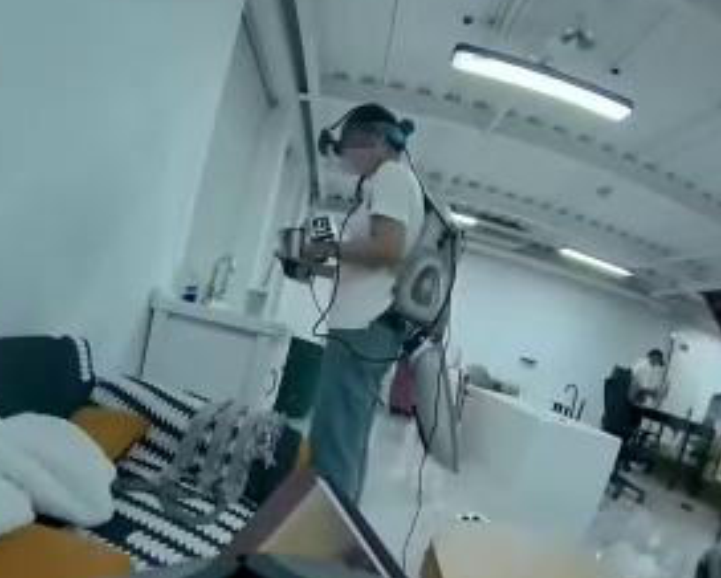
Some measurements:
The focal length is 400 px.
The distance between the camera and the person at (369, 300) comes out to 119 cm.
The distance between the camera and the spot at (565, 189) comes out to 453 cm.
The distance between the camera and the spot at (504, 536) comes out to 87 cm.
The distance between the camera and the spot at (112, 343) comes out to 109 cm.
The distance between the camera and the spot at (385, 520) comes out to 174 cm.
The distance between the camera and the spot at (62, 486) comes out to 39 cm.
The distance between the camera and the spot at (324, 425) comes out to 117 cm.
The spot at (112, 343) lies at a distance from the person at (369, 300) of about 82 cm.
